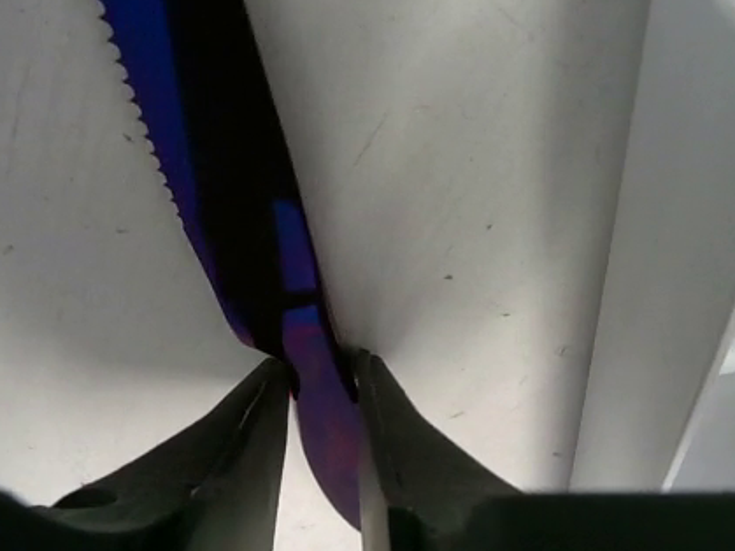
Which is closer: the surface at (225,434), the surface at (139,306)?

the surface at (225,434)

Looking at this photo, is the surface at (723,72) or the surface at (330,102) farther from where the picture was taken?

the surface at (330,102)

what is distance of the iridescent purple-blue knife at (185,104) to the camera

0.095 m

Which is the far one, the surface at (383,23) or the surface at (551,355)?

the surface at (551,355)

Could you estimate how far the surface at (353,188) is from the camera?

0.110 m

Based on this photo, what's the distance between the surface at (551,355) and the iridescent purple-blue knife at (185,104)?

0.093 m

need distance the surface at (723,72) to the surface at (353,188)

0.054 m

Between the surface at (139,306) and the surface at (225,434), what's the distance?

0.043 m

